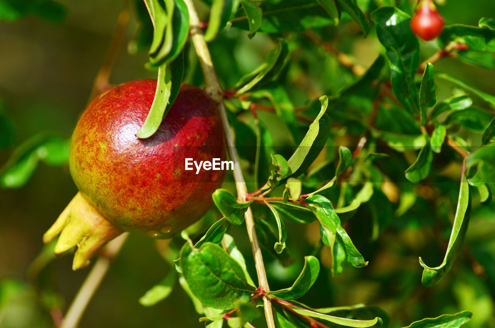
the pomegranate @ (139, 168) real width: 7.4 centimeters
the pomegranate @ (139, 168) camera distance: 27.0 centimeters
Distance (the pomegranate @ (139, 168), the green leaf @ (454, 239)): 14.9 centimeters
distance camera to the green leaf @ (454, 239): 27.0 centimeters
